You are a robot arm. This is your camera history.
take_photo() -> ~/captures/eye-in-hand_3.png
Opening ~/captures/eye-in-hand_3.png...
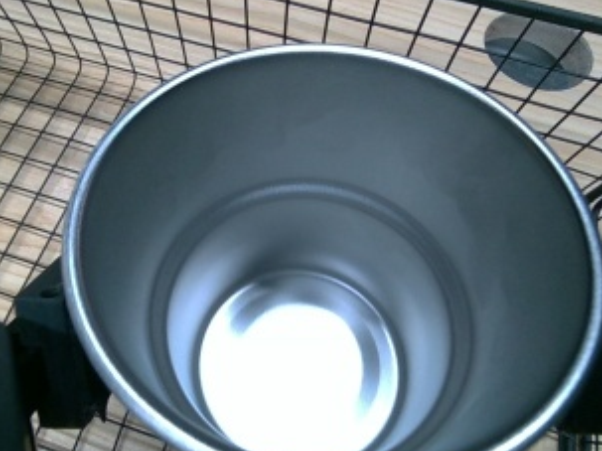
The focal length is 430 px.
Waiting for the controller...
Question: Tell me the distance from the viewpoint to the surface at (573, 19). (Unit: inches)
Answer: 4.5

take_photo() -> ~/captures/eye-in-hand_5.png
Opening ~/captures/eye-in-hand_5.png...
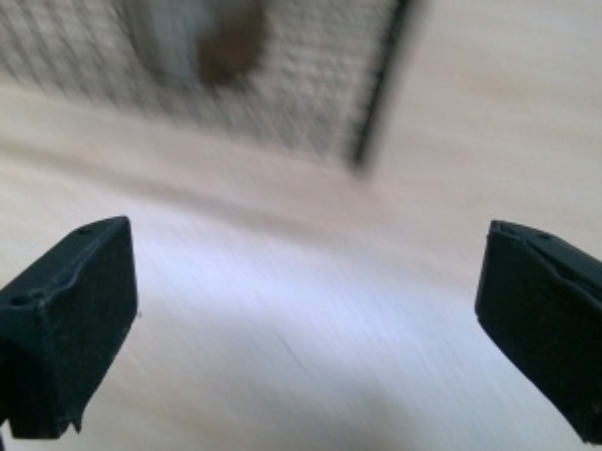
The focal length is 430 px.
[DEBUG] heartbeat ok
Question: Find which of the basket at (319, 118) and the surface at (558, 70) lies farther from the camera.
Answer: surface at (558, 70)

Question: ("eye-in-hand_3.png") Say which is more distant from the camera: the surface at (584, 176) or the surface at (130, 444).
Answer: surface at (584, 176)

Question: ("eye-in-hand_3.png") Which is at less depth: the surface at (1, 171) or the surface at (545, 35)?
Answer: surface at (1, 171)

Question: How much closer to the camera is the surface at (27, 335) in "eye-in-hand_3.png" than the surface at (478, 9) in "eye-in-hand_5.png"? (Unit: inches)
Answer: 7.4

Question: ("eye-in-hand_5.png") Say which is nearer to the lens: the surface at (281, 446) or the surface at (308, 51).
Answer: surface at (281, 446)

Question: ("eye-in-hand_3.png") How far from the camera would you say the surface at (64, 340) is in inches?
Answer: 2.6

